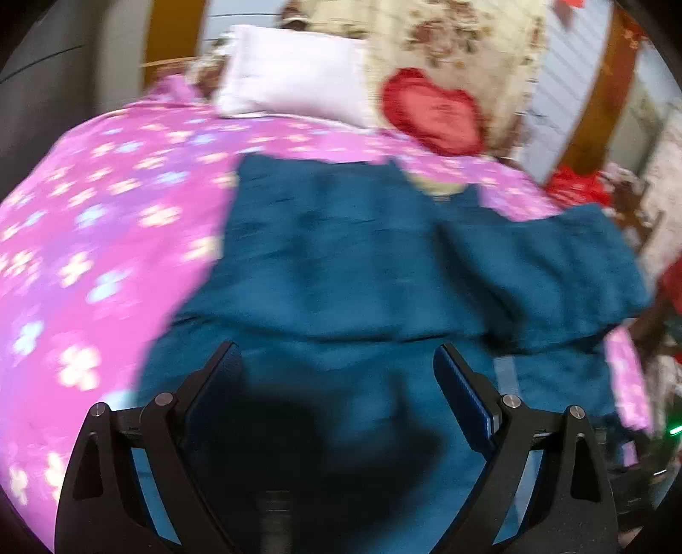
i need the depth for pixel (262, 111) Depth: 51.4 cm.
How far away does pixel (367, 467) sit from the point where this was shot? Roughly 11.7 cm from the viewpoint.
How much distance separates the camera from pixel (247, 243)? The camera is 17.6 cm from pixel (247, 243).
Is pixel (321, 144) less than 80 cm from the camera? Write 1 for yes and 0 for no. 1
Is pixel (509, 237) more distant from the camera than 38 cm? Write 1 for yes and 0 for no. 0
